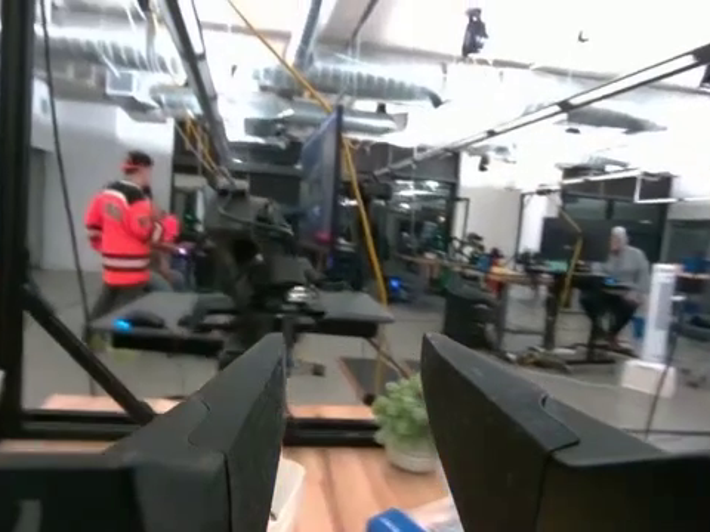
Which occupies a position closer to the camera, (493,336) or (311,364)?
(311,364)

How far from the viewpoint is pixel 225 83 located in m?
4.64

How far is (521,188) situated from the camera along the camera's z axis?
5308mm

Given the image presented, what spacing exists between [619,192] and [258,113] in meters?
3.93

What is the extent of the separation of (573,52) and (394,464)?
4.17m

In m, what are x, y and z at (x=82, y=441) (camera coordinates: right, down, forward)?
(-0.416, 0.267, 0.691)

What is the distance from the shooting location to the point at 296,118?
5291mm

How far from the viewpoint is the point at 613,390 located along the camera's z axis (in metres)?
3.88

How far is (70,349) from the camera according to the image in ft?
2.24

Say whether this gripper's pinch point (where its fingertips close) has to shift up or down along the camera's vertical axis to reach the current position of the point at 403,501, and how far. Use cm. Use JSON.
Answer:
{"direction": "down", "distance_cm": 30.0}

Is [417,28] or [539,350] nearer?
[417,28]

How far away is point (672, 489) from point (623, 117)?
17.784 ft

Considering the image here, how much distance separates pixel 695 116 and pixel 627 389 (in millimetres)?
2584

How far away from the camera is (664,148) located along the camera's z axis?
510.5 centimetres

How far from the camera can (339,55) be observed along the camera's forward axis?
416.8 cm

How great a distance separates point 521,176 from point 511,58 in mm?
1486

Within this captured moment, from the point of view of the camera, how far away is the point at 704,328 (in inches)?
164.97

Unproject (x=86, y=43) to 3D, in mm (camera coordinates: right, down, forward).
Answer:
(-2391, -1984, 4055)

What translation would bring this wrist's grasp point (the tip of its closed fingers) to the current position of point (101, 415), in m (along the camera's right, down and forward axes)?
(-0.418, 0.228, 0.640)

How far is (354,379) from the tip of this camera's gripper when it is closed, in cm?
342.8

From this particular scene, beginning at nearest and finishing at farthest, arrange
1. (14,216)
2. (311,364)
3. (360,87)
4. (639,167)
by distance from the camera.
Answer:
1. (14,216)
2. (311,364)
3. (360,87)
4. (639,167)

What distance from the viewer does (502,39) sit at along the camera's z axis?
3.93 metres

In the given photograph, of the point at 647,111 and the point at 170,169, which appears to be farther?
the point at 170,169

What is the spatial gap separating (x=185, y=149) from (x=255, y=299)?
540.2 cm

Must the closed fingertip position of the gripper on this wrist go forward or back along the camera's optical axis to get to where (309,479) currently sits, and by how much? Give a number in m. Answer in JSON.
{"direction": "forward", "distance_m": 0.564}

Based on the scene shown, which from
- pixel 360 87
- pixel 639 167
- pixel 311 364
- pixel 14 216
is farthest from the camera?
pixel 639 167

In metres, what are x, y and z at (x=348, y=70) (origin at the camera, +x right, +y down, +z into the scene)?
(-0.067, -1.711, 4.193)
